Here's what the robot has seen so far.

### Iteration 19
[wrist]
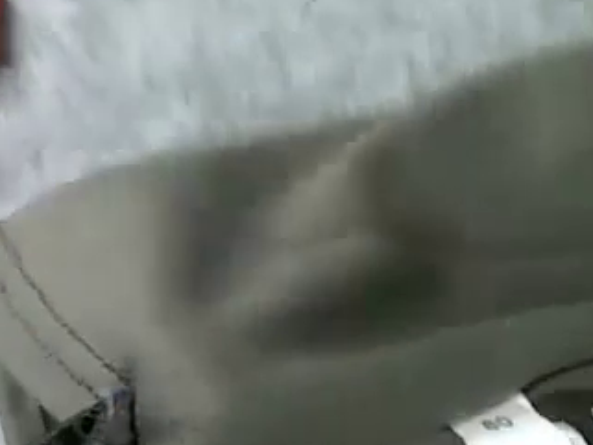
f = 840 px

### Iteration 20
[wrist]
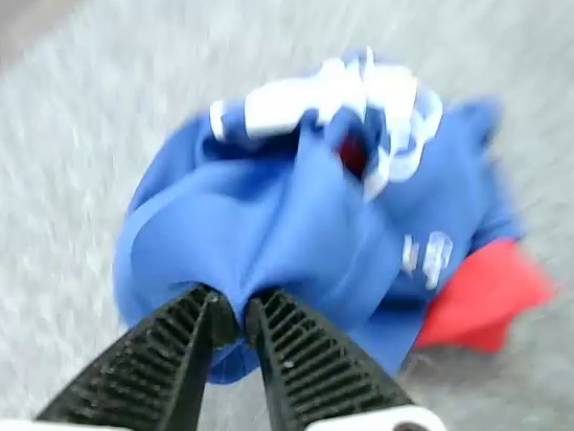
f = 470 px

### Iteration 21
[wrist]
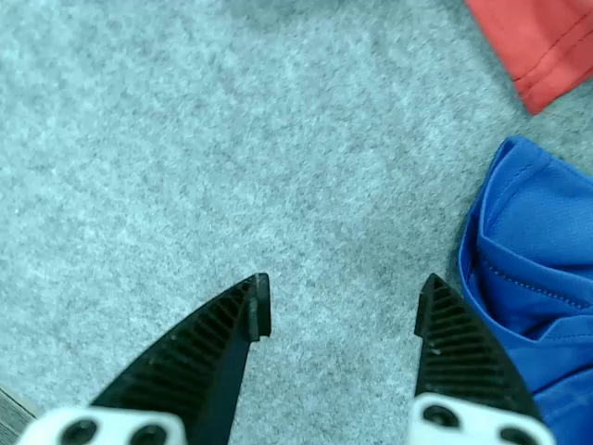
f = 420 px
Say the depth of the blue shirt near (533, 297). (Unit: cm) 18
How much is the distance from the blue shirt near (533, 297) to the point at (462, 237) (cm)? 4
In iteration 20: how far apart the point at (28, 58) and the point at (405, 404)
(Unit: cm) 38
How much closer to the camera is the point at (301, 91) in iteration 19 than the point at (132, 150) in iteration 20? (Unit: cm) 9
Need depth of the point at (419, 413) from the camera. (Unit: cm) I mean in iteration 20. 8
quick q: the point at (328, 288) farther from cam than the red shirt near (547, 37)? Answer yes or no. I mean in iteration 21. yes
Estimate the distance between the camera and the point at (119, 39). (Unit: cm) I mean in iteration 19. 24
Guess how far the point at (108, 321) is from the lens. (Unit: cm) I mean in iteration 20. 30
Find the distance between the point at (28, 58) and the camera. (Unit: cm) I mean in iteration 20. 35
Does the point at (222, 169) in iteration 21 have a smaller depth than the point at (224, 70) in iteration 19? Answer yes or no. yes
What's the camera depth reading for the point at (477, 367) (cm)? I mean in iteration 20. 29
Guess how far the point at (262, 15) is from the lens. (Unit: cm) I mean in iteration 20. 35
